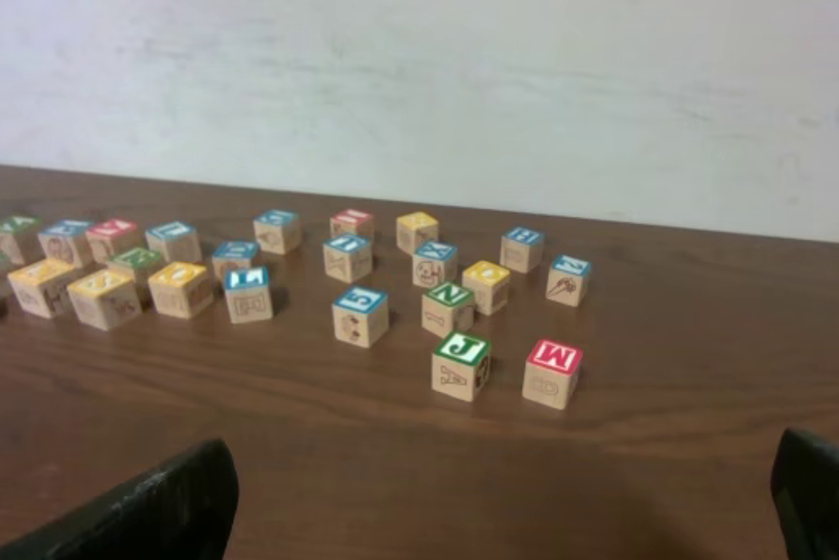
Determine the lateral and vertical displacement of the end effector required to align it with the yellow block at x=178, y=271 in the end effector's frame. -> Left: 24.1 cm / down: 8.1 cm.
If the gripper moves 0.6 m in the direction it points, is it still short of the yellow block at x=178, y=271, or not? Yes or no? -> No.
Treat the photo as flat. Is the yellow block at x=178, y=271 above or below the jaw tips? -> Above.
